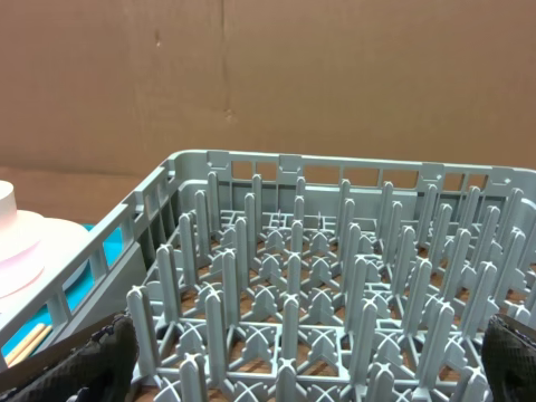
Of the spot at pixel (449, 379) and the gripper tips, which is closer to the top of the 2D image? The gripper tips.
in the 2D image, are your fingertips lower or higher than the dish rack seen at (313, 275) Lower.
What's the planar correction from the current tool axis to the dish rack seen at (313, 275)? 0.3 cm to the right and 15.7 cm down.
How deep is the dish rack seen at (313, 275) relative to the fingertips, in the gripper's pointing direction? Roughly 23.9 cm.
